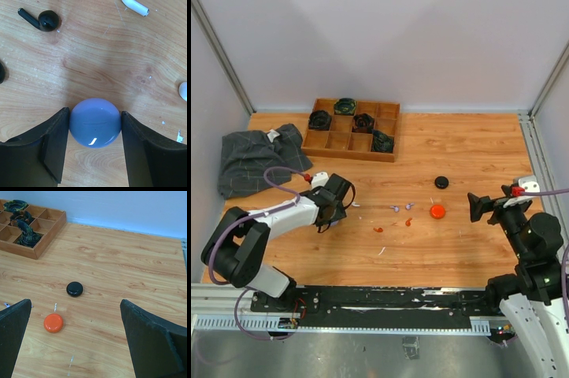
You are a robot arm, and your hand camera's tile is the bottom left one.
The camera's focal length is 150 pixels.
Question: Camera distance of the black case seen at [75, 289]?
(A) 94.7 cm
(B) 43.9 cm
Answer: B

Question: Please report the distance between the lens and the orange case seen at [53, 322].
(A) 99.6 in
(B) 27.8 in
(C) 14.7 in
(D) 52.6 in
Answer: C

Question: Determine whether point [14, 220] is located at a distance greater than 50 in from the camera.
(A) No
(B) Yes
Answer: A

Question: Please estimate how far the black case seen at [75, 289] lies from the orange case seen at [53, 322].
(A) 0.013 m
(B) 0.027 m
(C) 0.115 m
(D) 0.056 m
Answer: C

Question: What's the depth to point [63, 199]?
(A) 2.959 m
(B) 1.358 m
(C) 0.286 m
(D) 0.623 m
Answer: D

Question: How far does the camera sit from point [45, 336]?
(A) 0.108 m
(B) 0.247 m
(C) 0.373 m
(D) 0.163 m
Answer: C

